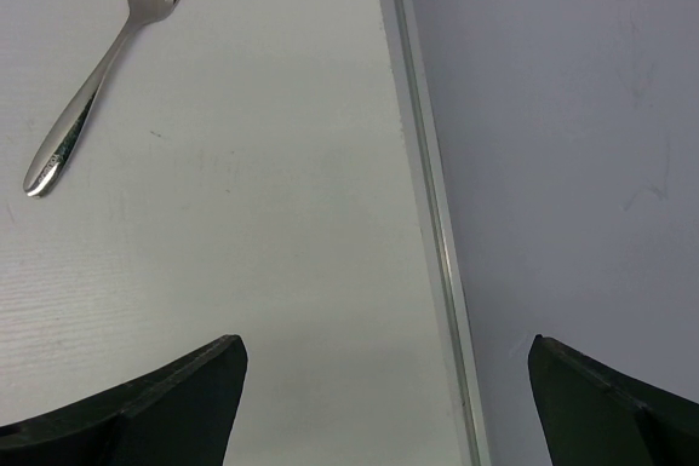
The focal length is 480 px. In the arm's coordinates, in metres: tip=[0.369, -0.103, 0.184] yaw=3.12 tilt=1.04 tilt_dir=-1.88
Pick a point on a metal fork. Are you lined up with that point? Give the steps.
Metal fork: at (85, 95)
Spot straight below the gripper: (267, 342)
Offset right in the image ≈ -0.114 m
Offset up in the image ≈ 0.148 m
Image right, in the arm's axes = (cos(yaw), sin(yaw)) = (cos(3.12), sin(3.12)) = (-1.000, 0.022)
Image up, in the arm's axes = (-sin(yaw), cos(yaw)) = (-0.022, -1.000)
Move = offset right × image right + offset up × image up = -0.114 × (-1.000, 0.022) + 0.148 × (-0.022, -1.000) = (0.111, -0.151) m
Goal = tip + move = (0.369, -0.103) + (0.111, -0.151) = (0.480, -0.254) m
Distance to move = √(0.111² + (-0.151)²) = 0.187 m
Lined up (within 0.02 m)? 0.187 ≥ 0.02, so no
